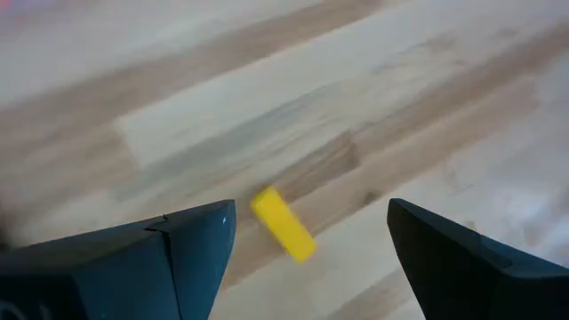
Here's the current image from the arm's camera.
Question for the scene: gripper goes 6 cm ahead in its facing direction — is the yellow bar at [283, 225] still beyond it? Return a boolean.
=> true
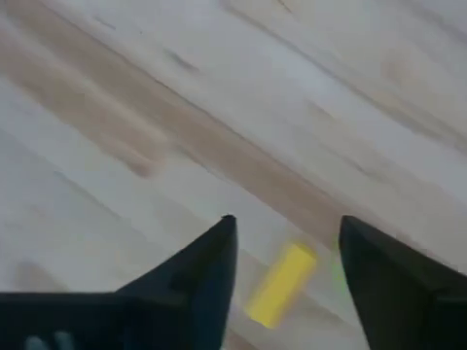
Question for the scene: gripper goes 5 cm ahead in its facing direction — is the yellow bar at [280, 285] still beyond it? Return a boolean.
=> true
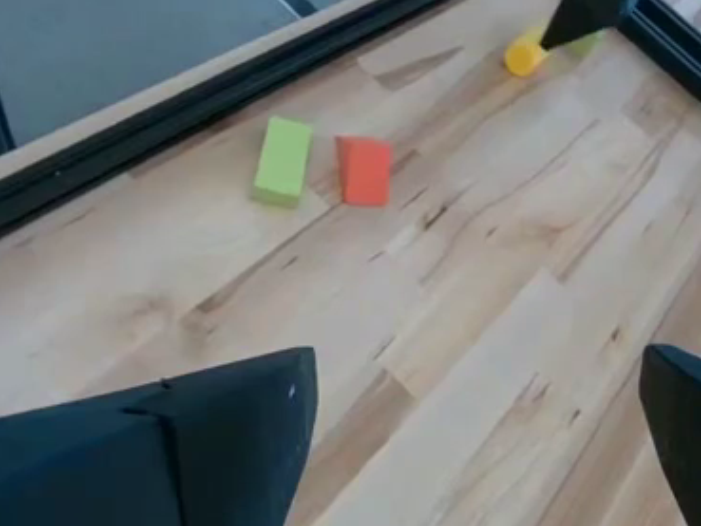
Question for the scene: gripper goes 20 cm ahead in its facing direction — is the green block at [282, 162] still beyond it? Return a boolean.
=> true
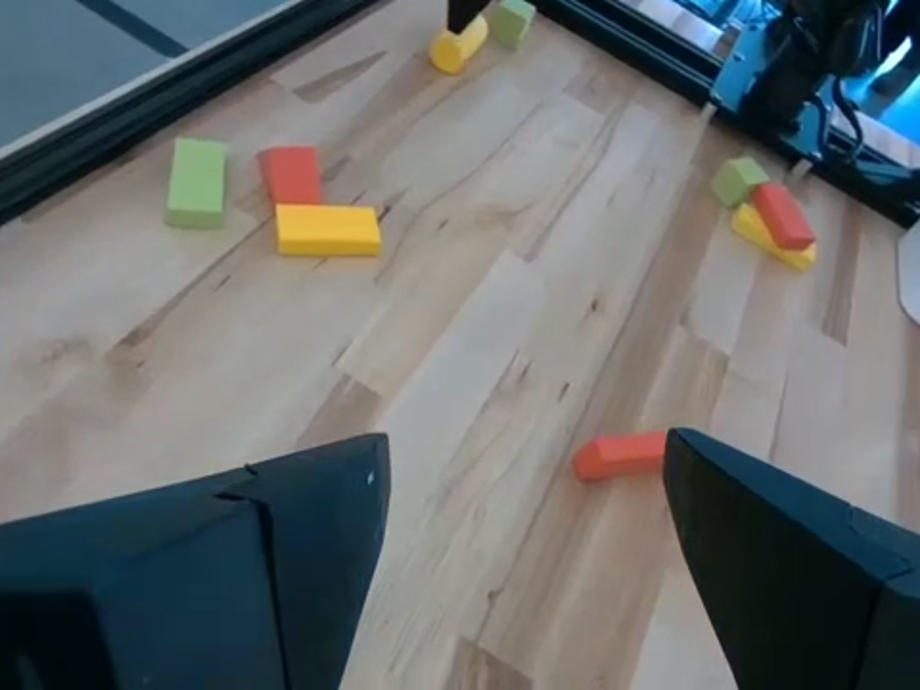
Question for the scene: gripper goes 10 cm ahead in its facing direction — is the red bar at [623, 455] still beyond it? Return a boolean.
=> true
